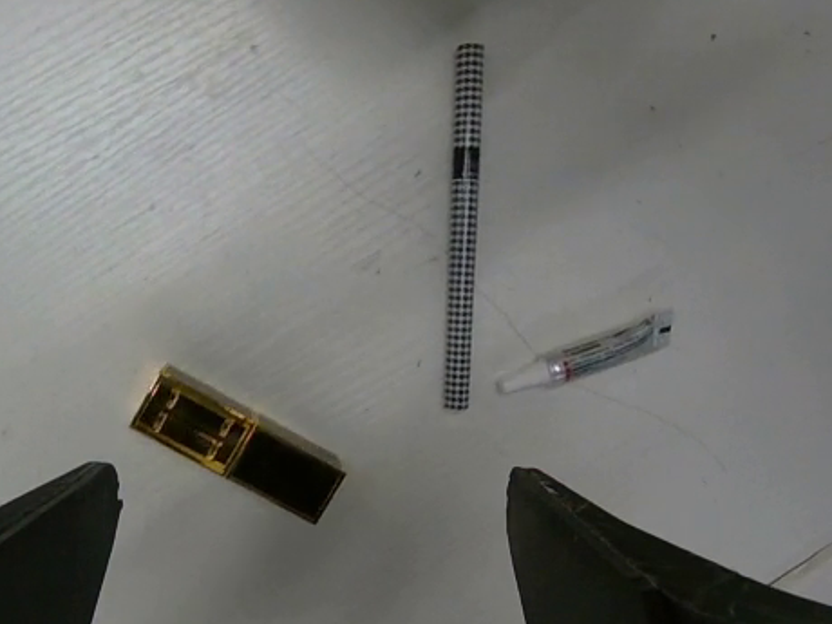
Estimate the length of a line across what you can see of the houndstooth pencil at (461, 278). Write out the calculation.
Physical size ≈ 13.0 cm
Endpoints: (456, 409), (471, 44)
Size in pixels = sqrt((471 - 456)^2 + (409 - 44)^2) = 365 px
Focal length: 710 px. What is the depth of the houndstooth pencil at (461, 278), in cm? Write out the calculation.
Distance from the camera = focal length * physical size / size in pixels = 710 * 13.0 / 365 = 25.3 cm
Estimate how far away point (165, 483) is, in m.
0.267
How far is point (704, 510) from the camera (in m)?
0.294
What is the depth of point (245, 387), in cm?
26.4
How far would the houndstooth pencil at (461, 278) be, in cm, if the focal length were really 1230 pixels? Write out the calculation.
Distance from the camera = focal length * physical size / size in pixels = 1230 * 13.0 / 365 = 43.8 cm
